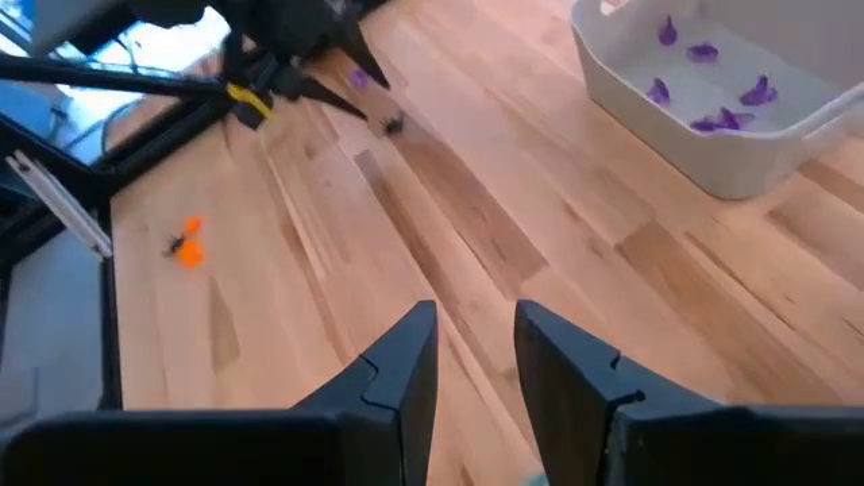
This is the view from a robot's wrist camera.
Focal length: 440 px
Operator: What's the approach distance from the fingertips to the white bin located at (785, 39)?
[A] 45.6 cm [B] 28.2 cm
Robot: B
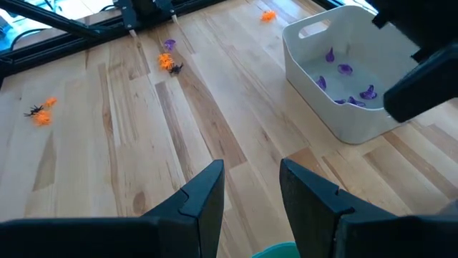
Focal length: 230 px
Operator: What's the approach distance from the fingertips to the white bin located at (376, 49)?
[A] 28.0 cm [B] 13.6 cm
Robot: A
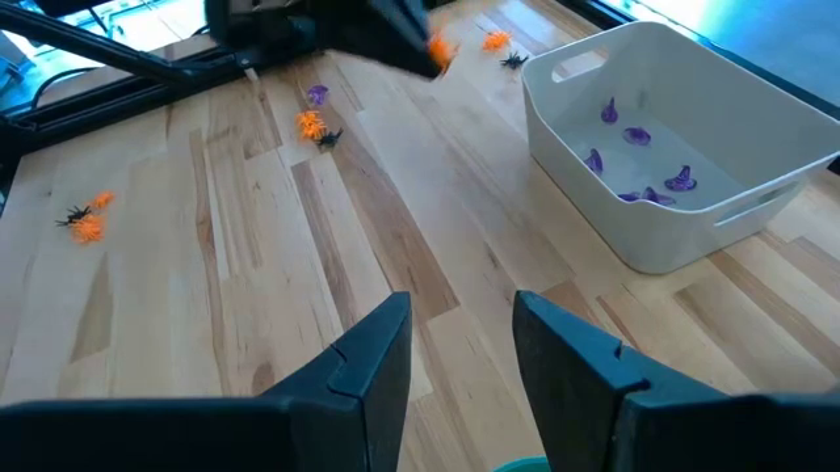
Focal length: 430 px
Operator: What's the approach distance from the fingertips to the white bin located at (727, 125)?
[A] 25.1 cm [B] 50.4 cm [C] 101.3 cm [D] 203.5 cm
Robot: A
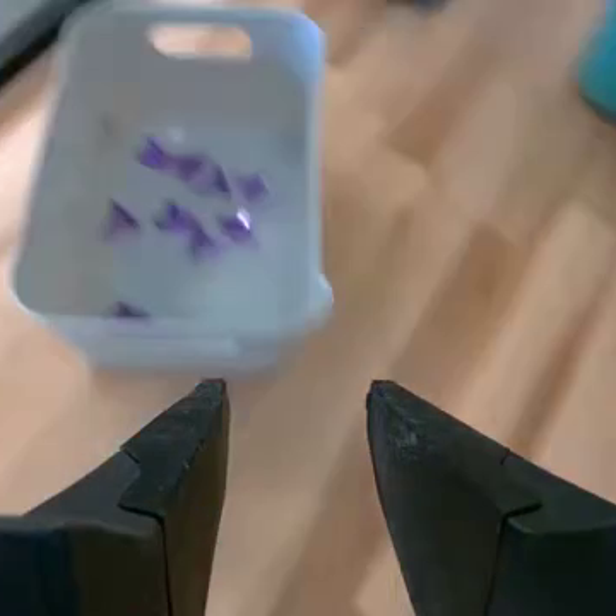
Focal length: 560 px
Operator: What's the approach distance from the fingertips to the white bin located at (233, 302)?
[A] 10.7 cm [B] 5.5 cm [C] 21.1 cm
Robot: C
